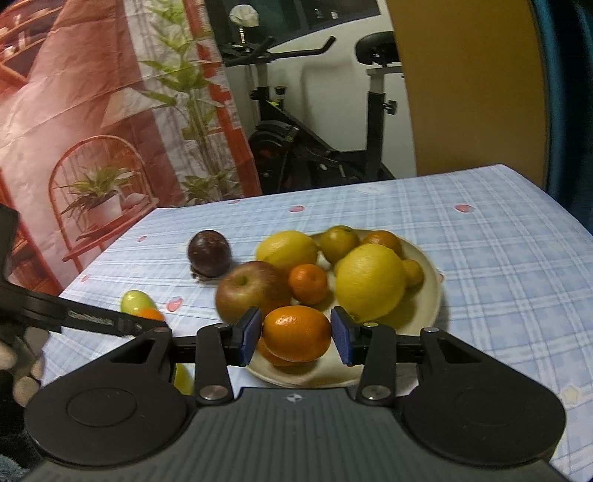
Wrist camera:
closer to camera: the apple seen at [252, 290] or the point at [368, 339]? Answer: point at [368, 339]
Depth of the point at [73, 334] from the viewer? [cm] No need to be exact. Just the number. Answer: 30
Tell me how far into the scene the point at [248, 218] sits, measured from the camera. [cm] No need to be exact. Just the number. Answer: 48
